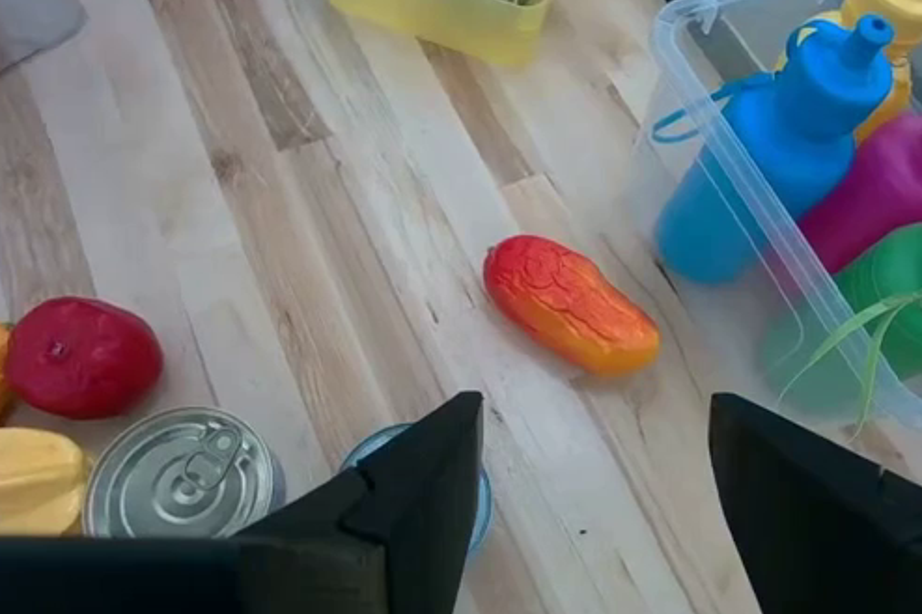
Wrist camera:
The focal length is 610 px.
The silver-topped can at 185,476 is the target. How far do I shift sideways and vertically to align, in cm? Round it. Use signs: + is right and down. Answer: -19, +13
Estimate how far the red pepper at 84,353 sits to the left or right of the gripper tips. Answer in cm. Round it. Positive means right. Answer: -24
How far is it, along the gripper's heading, from the fingertips to the orange-red pepper at 549,290, in cm? Round it. Answer: 25
Say the depth of the red pepper at 84,353. Answer in cm. Round it. Answer: 30
